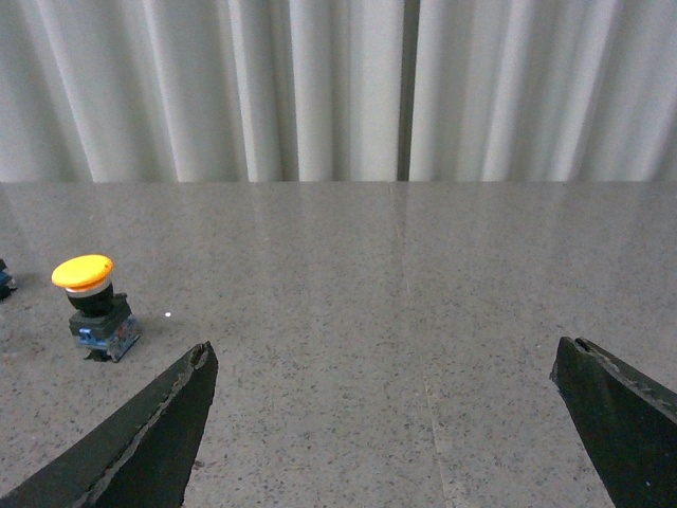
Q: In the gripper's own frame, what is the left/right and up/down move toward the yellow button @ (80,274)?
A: left 18.9 centimeters / down 8.6 centimeters
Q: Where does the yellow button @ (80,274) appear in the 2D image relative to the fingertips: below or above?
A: above
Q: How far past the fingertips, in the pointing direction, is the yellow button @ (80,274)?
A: 17.1 centimeters
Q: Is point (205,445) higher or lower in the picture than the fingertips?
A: lower
